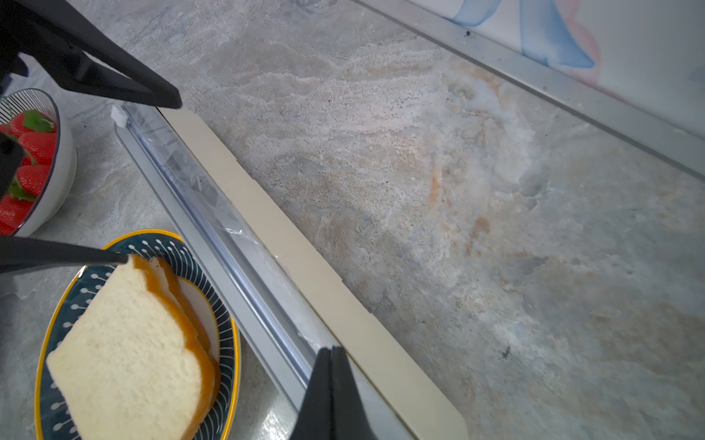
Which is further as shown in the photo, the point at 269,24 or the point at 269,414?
the point at 269,24

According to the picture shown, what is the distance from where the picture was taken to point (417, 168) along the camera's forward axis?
207 millimetres

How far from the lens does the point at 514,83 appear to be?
0.668 ft

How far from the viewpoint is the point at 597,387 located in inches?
6.01

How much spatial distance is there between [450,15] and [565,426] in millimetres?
318

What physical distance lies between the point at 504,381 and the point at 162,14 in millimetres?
533

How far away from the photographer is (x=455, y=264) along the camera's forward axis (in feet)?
0.61

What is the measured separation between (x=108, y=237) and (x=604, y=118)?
0.48m

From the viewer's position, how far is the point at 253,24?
0.29 m

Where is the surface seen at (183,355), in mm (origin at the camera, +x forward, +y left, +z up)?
(181, 113, -93)

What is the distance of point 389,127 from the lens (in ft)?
0.72

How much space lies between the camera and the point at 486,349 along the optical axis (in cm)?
17.1

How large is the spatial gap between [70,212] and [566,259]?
19.97 inches

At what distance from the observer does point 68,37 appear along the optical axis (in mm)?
116

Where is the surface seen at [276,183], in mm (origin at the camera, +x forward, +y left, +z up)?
(239, 59, 33)

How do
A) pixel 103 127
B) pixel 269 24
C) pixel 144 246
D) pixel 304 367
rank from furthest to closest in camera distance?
pixel 103 127 → pixel 269 24 → pixel 144 246 → pixel 304 367

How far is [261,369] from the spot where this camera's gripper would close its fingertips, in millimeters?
143

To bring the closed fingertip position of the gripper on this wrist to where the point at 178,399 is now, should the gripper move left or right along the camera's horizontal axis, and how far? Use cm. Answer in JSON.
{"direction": "left", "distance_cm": 11.2}

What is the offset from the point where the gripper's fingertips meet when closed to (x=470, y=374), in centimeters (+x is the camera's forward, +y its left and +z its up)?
(7.5, -9.2, -4.9)

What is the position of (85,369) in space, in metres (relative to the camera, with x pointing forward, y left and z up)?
(0.198, 0.202, -0.113)

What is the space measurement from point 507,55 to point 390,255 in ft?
0.65

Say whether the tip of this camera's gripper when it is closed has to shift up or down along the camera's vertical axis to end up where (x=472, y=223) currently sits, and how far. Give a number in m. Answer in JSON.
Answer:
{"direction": "up", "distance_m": 0.048}

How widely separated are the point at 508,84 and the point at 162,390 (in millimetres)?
346

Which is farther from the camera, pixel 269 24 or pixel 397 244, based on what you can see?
pixel 269 24

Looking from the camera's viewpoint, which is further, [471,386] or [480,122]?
[480,122]

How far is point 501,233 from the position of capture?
182mm

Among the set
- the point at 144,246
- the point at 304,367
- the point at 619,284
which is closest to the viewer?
the point at 304,367
